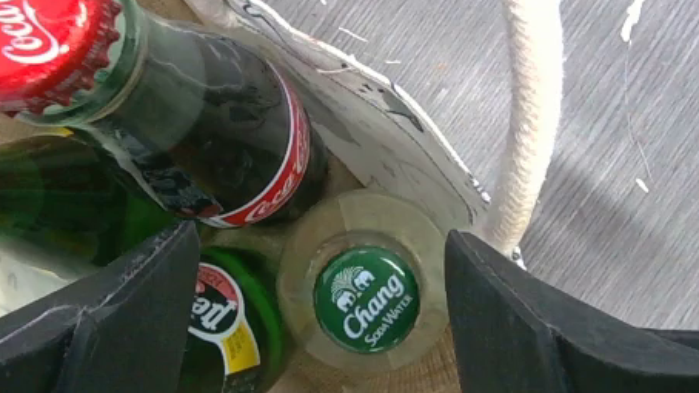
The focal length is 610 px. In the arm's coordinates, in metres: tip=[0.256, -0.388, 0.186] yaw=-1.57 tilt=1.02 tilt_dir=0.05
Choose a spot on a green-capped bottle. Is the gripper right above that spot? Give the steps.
Green-capped bottle: at (361, 282)
Where the gripper would land: (327, 242)
Gap right in the image: about 0.010 m
Gap up in the image: about -0.011 m
Image right, in the arm's axes = (cos(yaw), sin(yaw)) = (cos(-1.57), sin(-1.57)) = (0.001, -1.000)
Image up, in the arm's axes = (-sin(yaw), cos(yaw)) = (1.000, 0.001)
Move = gap right * image right + gap up * image up = 0.010 * (0.001, -1.000) + (-0.011) * (1.000, 0.001) = (-0.011, -0.010) m
Goal = tip + move = (0.256, -0.388) + (-0.011, -0.010) = (0.245, -0.398) m
Length of the move = sqrt((-0.011)^2 + (-0.010)^2) = 0.015 m
Lined up (within 0.02 m)? 0.015 < 0.02, so yes
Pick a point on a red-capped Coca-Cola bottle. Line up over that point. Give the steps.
Red-capped Coca-Cola bottle: at (28, 25)
Where the gripper would land: (327, 242)
Gap right in the image: about -0.034 m
Gap up in the image: about 0.026 m
Image right, in the arm's axes = (cos(yaw), sin(yaw)) = (cos(-1.57), sin(-1.57)) = (0.001, -1.000)
Image up, in the arm's axes = (-sin(yaw), cos(yaw)) = (1.000, 0.001)
Move = gap right * image right + gap up * image up = -0.034 * (0.001, -1.000) + 0.026 * (1.000, 0.001) = (0.026, 0.034) m
Goal = tip + move = (0.256, -0.388) + (0.026, 0.034) = (0.282, -0.354) m
Length of the move = sqrt(0.026^2 + 0.034^2) = 0.043 m
Already lined up (within 0.02 m)? 0.043 >= 0.02, so no
